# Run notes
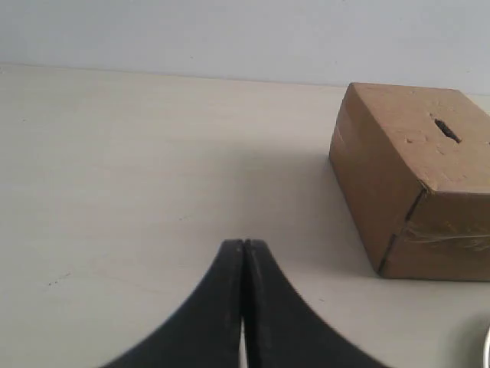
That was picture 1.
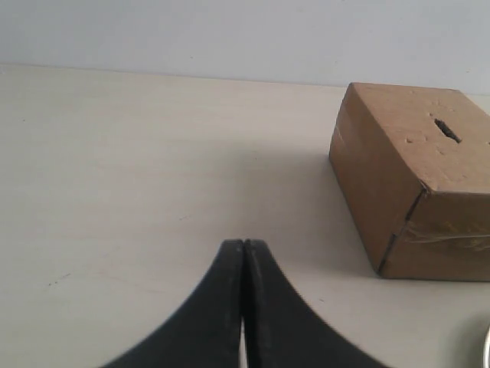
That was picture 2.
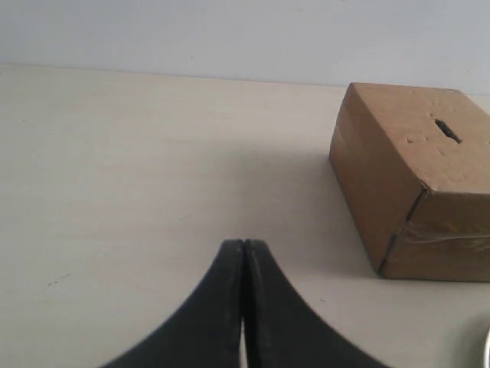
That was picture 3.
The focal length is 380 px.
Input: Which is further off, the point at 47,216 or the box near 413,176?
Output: point at 47,216
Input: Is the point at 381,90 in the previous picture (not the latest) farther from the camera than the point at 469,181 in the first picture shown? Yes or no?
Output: Yes.
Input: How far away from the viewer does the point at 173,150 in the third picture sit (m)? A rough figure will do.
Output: 0.46
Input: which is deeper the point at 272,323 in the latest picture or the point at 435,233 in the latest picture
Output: point at 435,233 in the latest picture
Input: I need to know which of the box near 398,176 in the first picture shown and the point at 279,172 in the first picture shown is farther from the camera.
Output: point at 279,172 in the first picture shown
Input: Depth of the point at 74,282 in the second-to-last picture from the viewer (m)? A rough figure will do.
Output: 0.30
